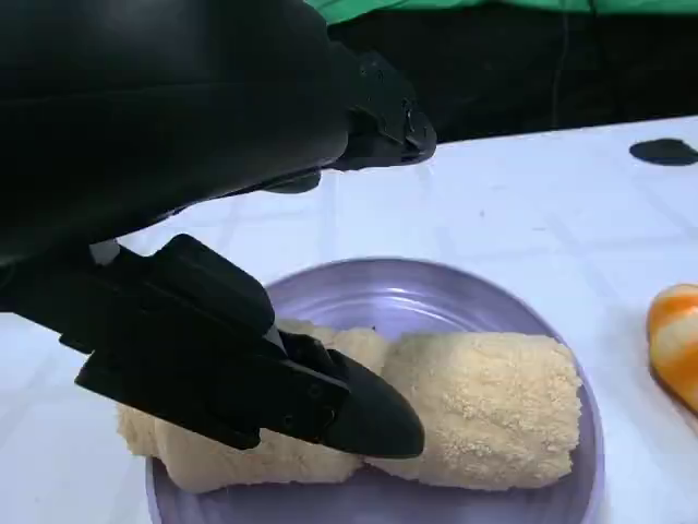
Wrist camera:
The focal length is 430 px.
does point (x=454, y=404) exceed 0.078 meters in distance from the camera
yes
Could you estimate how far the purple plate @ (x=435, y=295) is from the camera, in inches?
around 10.4 inches
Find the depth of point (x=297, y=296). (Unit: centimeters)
around 27.3 centimeters
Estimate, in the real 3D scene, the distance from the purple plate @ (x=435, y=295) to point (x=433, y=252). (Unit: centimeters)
around 5.6 centimeters
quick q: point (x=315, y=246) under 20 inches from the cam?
yes
